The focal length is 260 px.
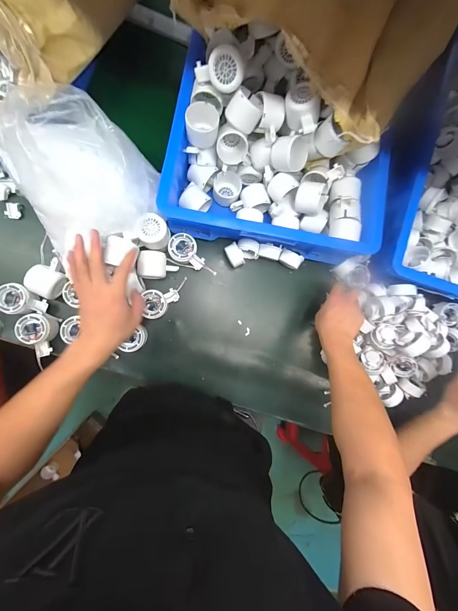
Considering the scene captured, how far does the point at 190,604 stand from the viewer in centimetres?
17.0

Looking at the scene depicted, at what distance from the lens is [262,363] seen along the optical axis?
0.605m

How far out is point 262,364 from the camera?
605 millimetres

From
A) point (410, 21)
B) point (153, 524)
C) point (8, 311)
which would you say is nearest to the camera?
point (153, 524)

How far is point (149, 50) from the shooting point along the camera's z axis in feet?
1.866

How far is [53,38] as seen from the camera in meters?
0.415

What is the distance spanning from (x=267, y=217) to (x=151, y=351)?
0.390m

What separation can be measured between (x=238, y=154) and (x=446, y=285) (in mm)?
504

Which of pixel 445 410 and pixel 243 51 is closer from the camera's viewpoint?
pixel 243 51

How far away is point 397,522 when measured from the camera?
276 mm

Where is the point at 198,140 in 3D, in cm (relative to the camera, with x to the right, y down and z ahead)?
(-5.8, -31.2, 49.5)

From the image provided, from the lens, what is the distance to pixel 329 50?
0.389 metres

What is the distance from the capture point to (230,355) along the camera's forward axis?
0.595 meters

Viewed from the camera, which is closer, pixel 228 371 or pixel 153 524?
pixel 153 524

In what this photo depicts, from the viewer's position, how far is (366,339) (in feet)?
1.910

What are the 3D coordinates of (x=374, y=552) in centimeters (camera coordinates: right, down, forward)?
(14.1, 23.9, 25.2)

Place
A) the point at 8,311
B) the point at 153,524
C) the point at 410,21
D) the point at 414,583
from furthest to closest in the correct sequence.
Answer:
the point at 8,311, the point at 410,21, the point at 414,583, the point at 153,524

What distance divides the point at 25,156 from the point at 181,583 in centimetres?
50.7

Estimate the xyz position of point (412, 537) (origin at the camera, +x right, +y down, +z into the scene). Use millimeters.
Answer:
(195, 246, 277)

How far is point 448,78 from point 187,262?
664mm

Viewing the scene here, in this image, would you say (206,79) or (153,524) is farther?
(206,79)

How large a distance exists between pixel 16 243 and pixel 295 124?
615 millimetres

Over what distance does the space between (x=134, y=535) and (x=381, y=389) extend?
0.578 metres
